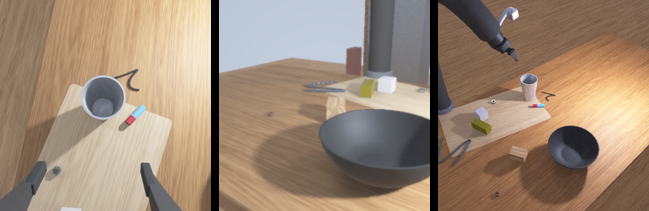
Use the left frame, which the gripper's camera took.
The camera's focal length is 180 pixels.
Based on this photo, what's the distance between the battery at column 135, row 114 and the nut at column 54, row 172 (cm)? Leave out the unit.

19.8

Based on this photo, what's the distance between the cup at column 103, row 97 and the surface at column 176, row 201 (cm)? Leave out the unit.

25.4

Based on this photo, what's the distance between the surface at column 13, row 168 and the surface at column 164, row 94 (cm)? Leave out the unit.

124.0

